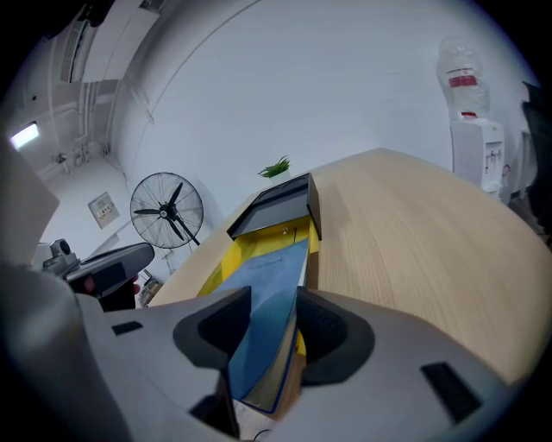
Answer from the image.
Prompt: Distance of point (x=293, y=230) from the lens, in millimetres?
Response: ~294 millimetres

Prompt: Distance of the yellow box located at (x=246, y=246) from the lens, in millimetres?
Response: ~324 millimetres

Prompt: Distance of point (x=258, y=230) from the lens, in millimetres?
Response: ~263 millimetres

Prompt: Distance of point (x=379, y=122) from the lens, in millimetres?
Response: ~514 millimetres

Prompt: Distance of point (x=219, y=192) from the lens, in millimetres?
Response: ~1148 millimetres

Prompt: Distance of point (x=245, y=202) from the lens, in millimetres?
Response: ~888 millimetres

